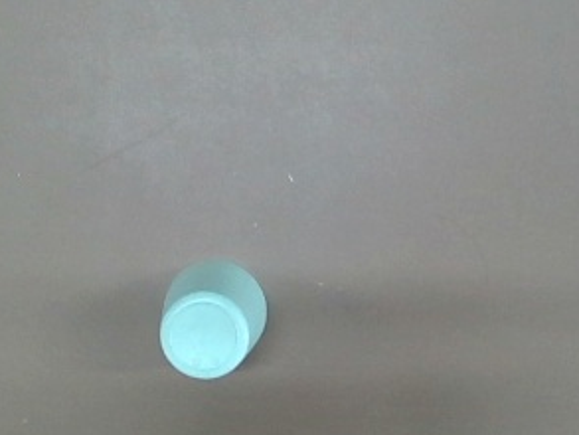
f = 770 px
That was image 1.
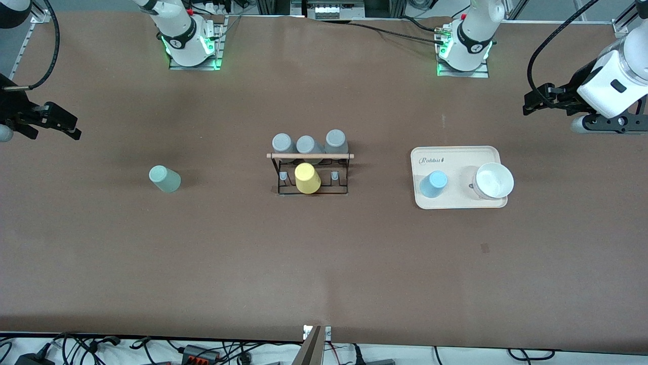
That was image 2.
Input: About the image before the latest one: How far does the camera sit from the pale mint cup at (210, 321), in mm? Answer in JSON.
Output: {"value_mm": 478}
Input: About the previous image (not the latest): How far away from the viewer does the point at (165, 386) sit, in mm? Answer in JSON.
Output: {"value_mm": 569}
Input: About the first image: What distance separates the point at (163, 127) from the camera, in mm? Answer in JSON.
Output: {"value_mm": 554}
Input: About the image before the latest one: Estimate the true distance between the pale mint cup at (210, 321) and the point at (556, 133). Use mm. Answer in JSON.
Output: {"value_mm": 285}
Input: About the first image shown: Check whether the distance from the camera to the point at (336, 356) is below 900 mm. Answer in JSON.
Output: {"value": true}
